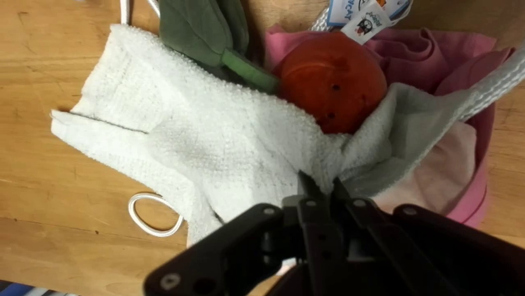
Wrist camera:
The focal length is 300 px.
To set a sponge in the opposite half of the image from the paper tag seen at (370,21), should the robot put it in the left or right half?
left

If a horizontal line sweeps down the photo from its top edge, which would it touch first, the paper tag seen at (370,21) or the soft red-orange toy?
the paper tag

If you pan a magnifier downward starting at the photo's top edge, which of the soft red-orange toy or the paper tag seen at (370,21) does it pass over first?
the paper tag

